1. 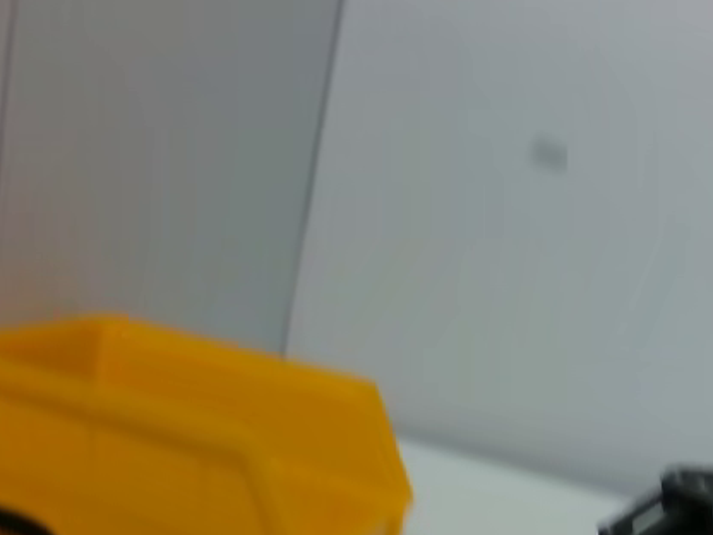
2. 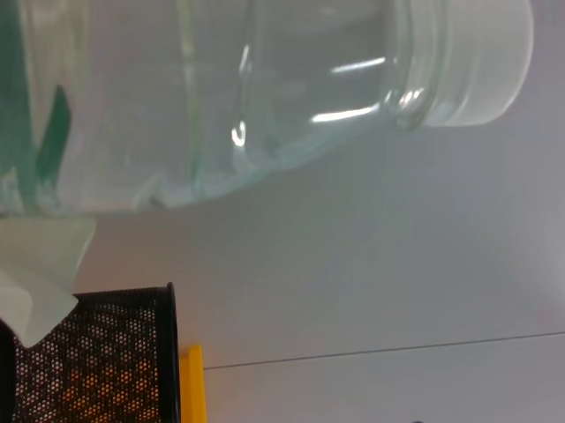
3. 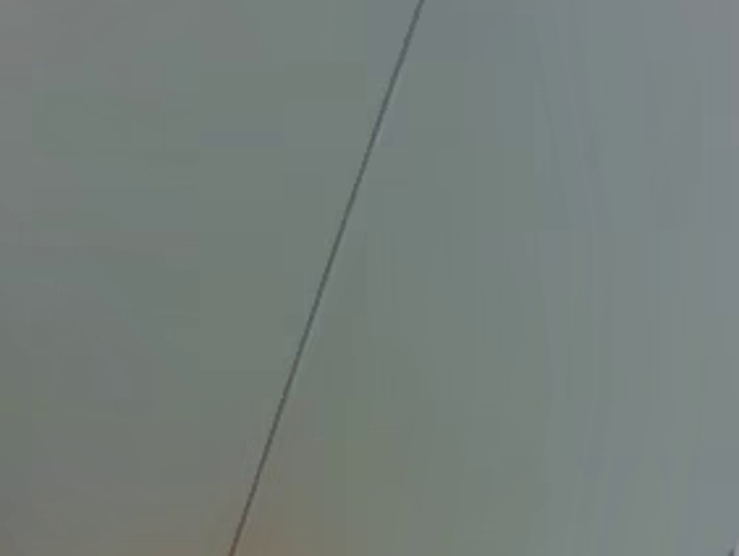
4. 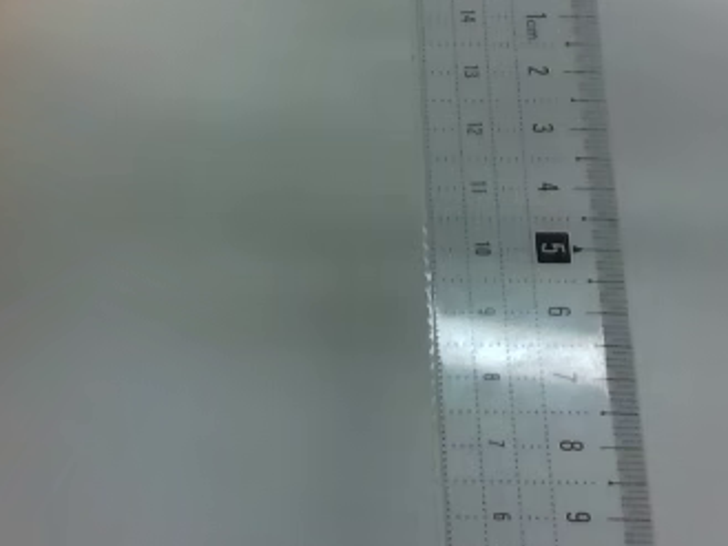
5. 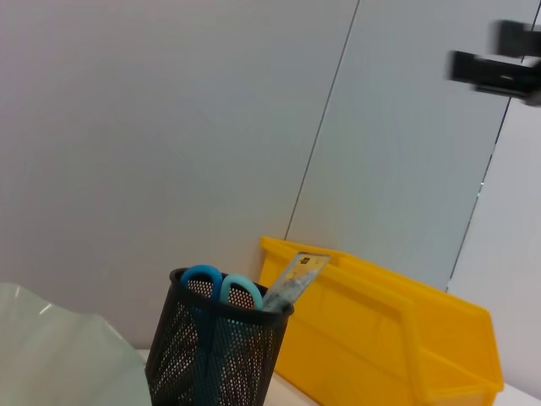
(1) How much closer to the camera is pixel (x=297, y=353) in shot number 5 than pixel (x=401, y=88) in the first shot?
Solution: 396 millimeters
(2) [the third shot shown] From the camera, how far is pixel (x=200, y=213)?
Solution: 530 millimeters
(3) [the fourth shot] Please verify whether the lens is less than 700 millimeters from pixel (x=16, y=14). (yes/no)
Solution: yes
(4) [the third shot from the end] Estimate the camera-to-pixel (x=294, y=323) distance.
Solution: 577 millimeters
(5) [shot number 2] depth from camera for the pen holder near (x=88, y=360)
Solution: 262 millimeters
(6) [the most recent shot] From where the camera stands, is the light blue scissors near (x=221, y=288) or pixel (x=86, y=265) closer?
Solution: the light blue scissors near (x=221, y=288)
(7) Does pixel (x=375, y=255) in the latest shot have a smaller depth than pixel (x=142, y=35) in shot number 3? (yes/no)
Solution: no
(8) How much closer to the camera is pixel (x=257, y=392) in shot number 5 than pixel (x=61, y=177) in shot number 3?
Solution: 168 millimeters
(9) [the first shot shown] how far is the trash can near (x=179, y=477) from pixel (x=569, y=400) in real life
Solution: 469 millimeters
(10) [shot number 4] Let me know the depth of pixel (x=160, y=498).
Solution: 289 millimeters
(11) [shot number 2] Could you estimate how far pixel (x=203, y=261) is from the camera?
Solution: 445 millimeters
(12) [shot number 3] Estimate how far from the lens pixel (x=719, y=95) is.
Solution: 785 millimeters
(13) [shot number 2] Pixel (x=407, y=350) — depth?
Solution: 559 millimeters
